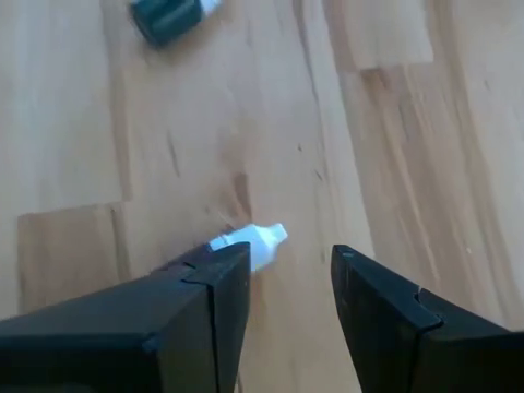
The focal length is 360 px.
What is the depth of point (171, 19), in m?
0.135
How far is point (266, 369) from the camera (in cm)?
12.5
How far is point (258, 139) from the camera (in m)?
0.142
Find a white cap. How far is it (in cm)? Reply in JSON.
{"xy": [263, 238], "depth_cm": 12.6}
